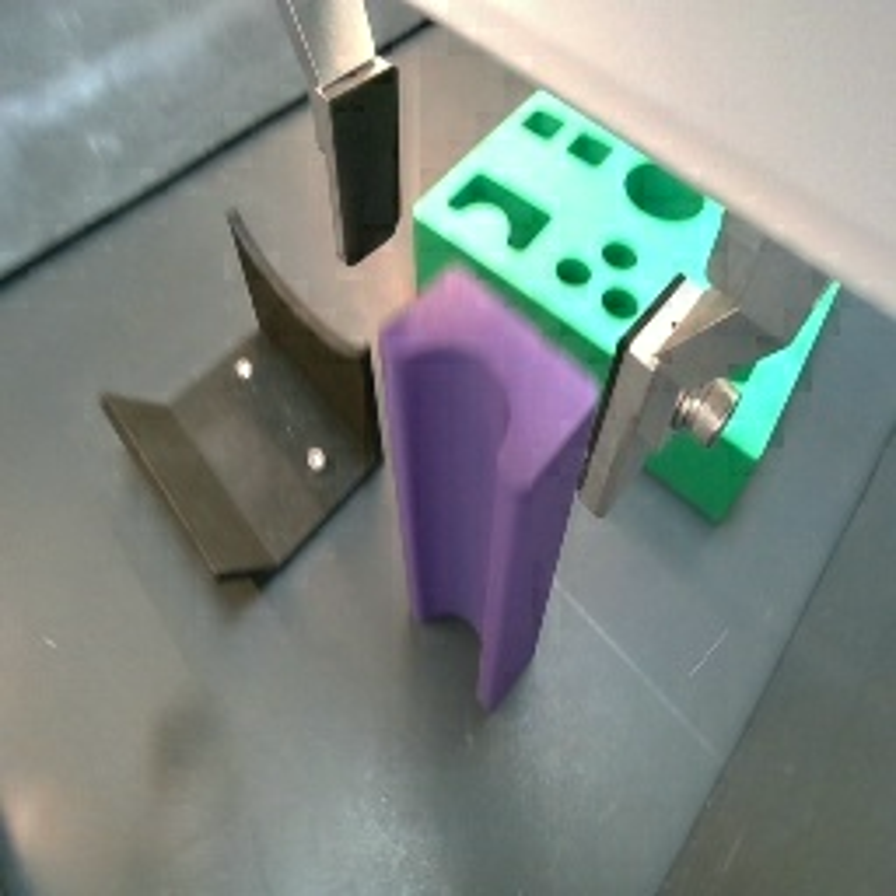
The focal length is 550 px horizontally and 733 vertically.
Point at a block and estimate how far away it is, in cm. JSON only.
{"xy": [491, 425], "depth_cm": 17.4}
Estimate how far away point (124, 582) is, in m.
0.295
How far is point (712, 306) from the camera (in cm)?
9.8
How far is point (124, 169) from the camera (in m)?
0.433
